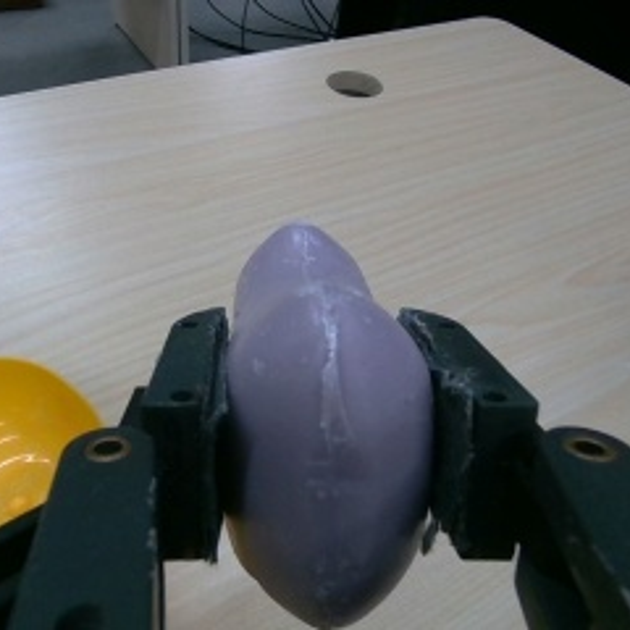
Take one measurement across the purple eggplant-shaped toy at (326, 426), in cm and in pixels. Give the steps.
True size ≈ 2.8 cm
Endpoints: (232, 426), (431, 426)
Size in pixels = 431 - 232 = 199 px
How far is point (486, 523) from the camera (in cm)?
7.5
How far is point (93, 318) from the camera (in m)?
0.295
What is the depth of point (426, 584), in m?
0.221
